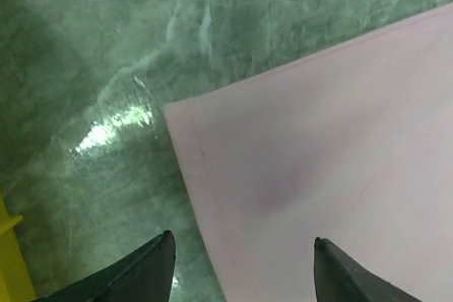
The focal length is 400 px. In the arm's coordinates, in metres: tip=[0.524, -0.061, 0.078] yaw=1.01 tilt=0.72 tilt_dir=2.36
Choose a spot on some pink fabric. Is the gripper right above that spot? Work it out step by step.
Pink fabric: pixel (421, 144)
Going straight down, the gripper lands at: (225, 212)
Offset right in the picture ~ 0.108 m
Offset up in the picture ~ 0.036 m
Picture right, in the arm's axes = (cos(yaw), sin(yaw)) = (cos(1.01), sin(1.01)) = (0.532, 0.847)
Picture up, in the arm's axes = (-sin(yaw), cos(yaw)) = (-0.847, 0.532)
Move = offset right * picture right + offset up * picture up = 0.108 * (0.532, 0.847) + 0.036 * (-0.847, 0.532) = (0.027, 0.111) m
Goal = tip + move = (0.524, -0.061) + (0.027, 0.111) = (0.551, 0.050) m
Distance to move = sqrt(0.027**2 + 0.111**2) = 0.114 m
Lined up (within 0.02 m)? 0.114 >= 0.02, so no
